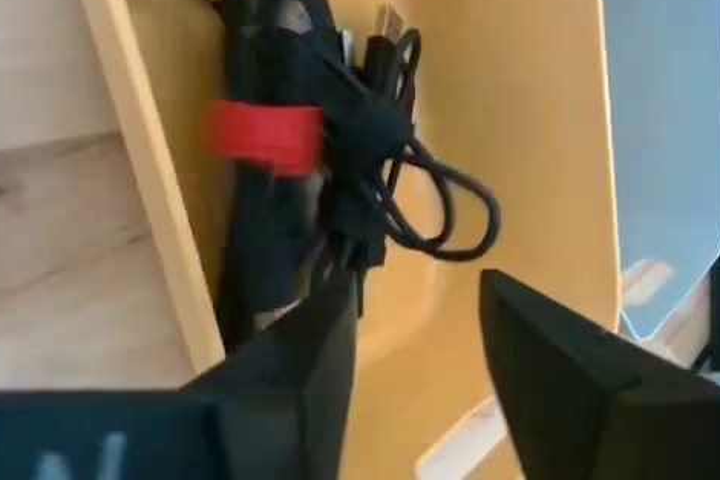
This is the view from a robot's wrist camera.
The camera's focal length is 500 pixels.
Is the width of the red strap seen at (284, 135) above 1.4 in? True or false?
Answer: False
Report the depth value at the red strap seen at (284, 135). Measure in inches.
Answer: 5.5 in
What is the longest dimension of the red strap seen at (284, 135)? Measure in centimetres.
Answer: 3.2 cm
